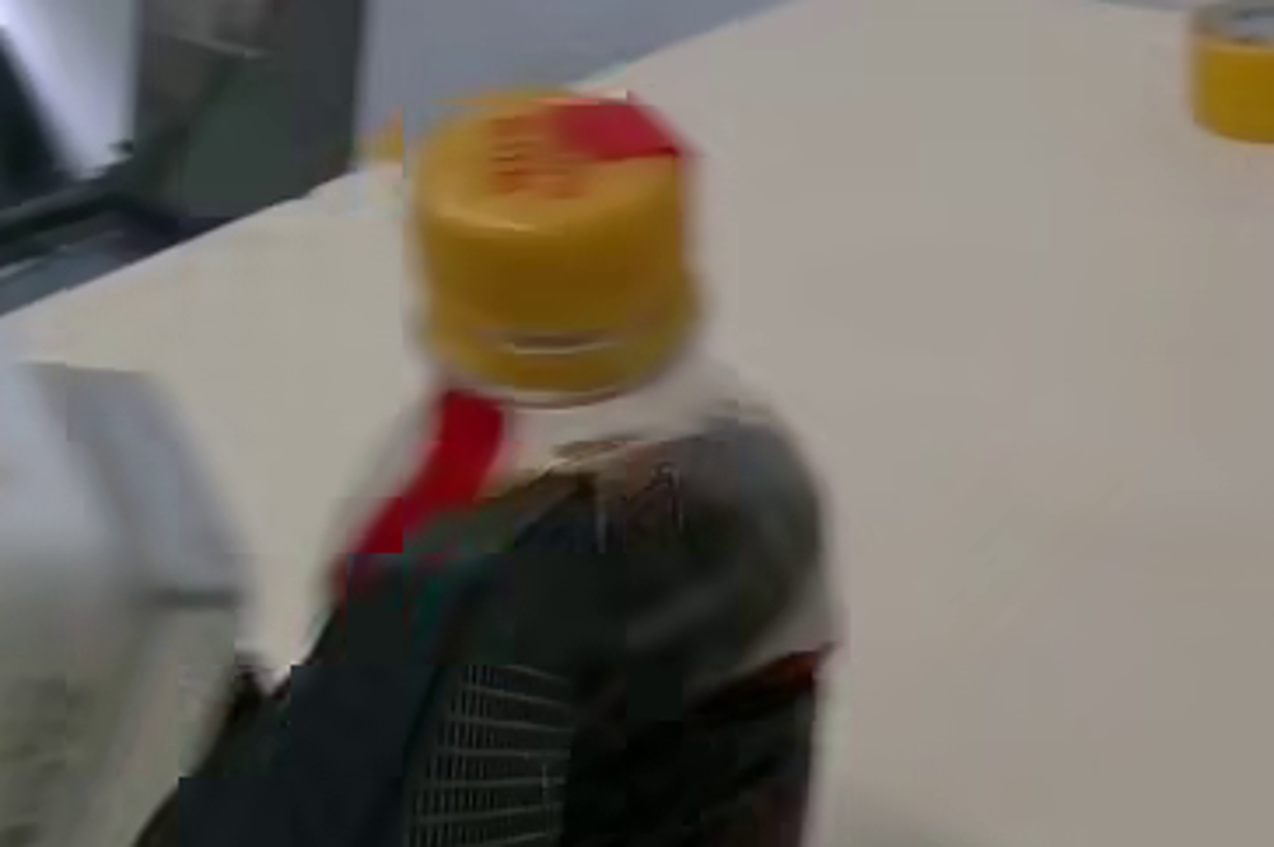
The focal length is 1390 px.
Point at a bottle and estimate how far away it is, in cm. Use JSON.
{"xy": [558, 330], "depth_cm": 13.7}
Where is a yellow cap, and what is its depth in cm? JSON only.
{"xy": [551, 194], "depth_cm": 13.5}
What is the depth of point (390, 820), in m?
0.063
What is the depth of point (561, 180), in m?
0.137
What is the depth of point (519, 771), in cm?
8.2
